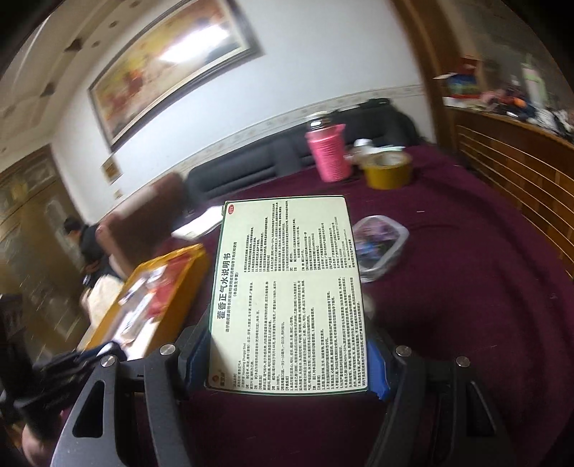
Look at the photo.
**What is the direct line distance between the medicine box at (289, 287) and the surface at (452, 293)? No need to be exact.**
22 centimetres

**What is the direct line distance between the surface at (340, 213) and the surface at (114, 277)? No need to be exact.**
197 centimetres

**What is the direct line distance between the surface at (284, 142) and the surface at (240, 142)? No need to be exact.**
46 centimetres

